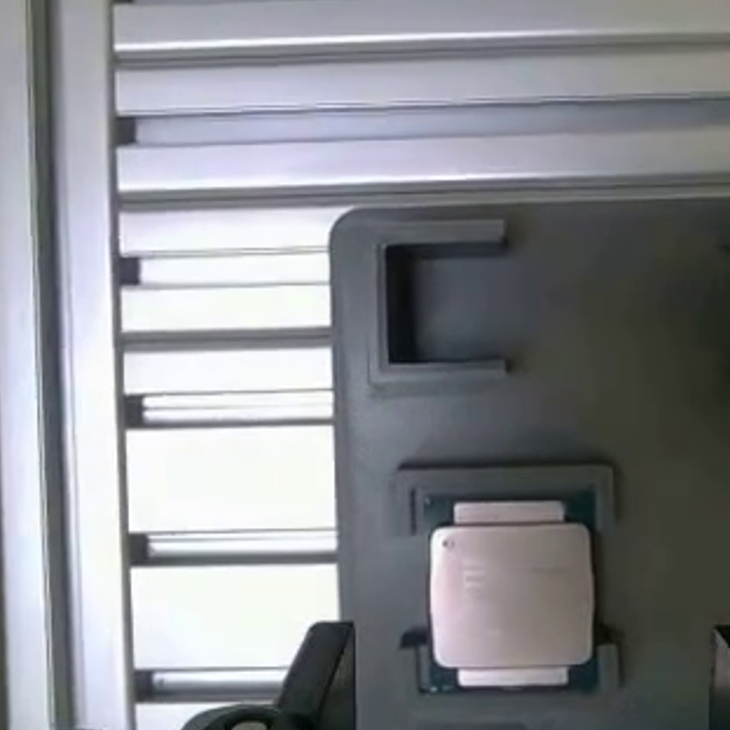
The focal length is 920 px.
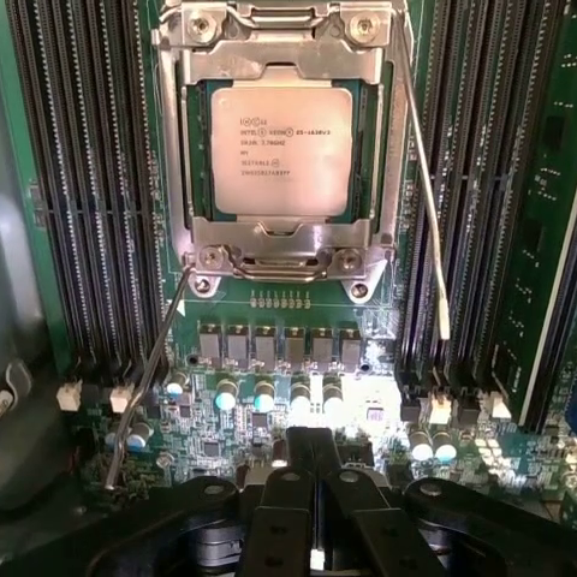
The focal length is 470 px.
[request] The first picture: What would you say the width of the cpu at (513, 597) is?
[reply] 1.7 inches
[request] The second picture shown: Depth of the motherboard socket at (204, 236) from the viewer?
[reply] 6.2 inches
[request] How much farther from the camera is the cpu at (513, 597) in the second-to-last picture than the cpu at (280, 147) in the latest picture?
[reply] 3.6 inches
